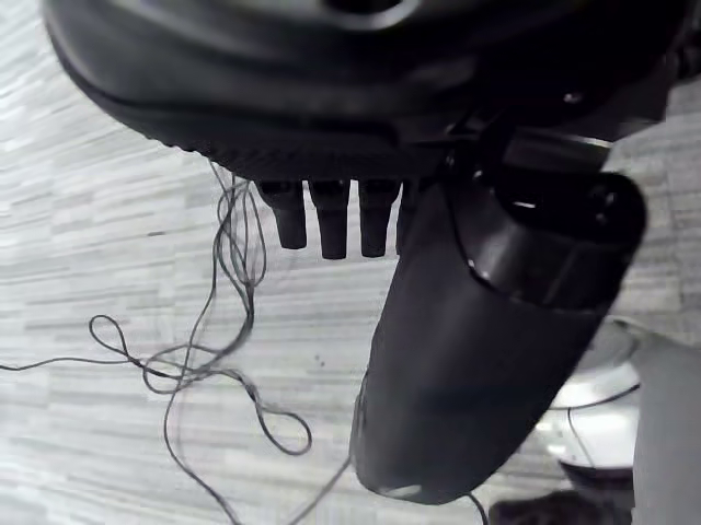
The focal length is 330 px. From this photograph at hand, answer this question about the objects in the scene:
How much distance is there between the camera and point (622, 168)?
0.529m

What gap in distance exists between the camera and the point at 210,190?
81.3cm

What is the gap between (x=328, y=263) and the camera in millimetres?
688

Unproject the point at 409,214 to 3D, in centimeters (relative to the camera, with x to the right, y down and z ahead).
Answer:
(1.4, -1.9, 10.6)

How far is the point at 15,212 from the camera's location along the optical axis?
3.631 ft

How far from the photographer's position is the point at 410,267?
76 mm

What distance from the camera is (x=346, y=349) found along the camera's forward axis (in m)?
0.658

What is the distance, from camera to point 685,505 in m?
0.149

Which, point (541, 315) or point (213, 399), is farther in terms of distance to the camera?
point (213, 399)

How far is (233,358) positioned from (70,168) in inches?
32.96

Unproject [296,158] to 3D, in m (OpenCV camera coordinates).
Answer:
(-0.013, -0.021, 0.061)

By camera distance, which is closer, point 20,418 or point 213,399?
point 213,399

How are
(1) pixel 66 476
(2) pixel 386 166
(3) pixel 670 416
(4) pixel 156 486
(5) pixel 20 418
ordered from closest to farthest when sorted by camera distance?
(2) pixel 386 166
(3) pixel 670 416
(4) pixel 156 486
(1) pixel 66 476
(5) pixel 20 418

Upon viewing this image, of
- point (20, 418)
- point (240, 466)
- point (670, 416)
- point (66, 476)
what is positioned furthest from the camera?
point (20, 418)

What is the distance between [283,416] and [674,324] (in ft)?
2.291

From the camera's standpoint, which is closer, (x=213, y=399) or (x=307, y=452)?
(x=307, y=452)

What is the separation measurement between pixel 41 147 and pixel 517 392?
1.559 meters

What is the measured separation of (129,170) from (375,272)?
77.8cm

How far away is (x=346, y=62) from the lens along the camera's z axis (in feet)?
0.129

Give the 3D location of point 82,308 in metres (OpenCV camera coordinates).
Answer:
(-0.807, 0.097, 0.950)

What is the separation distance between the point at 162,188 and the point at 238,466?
709 millimetres

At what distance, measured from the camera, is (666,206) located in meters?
0.502

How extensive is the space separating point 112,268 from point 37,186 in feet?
1.585
